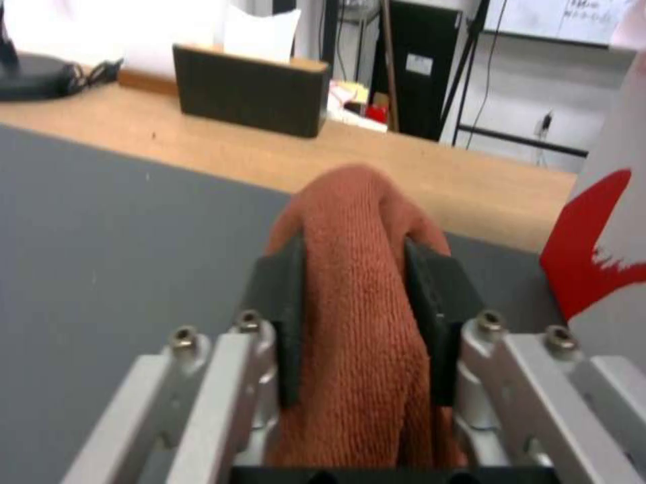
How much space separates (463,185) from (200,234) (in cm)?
36.6

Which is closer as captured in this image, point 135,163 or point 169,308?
point 169,308

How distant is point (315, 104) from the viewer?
511mm

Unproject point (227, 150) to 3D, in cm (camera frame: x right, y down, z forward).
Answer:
(-13.6, -9.9, 46.5)

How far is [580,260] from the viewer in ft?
0.861

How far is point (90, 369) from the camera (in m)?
0.208

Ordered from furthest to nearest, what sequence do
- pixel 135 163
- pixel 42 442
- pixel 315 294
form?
pixel 135 163, pixel 42 442, pixel 315 294

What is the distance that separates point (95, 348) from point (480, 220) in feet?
1.337

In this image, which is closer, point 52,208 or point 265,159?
point 52,208

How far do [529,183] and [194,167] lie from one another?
19.54 inches

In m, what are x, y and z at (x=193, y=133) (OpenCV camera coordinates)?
(-0.196, -0.124, 0.492)

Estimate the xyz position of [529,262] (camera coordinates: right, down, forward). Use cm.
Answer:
(21.9, 1.6, 34.7)

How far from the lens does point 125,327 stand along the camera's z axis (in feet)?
0.765

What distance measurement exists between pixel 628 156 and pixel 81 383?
14.62 inches

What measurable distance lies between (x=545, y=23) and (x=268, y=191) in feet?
10.522

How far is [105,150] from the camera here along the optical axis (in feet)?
1.372

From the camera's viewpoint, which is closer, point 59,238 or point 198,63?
point 59,238

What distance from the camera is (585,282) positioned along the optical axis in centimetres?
25.2

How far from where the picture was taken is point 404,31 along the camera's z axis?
2.287 meters

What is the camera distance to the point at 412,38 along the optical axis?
7.533 feet

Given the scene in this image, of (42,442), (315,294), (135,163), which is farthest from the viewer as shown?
(135,163)

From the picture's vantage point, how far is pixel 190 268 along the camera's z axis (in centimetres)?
28.4

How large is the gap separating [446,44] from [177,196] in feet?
7.721
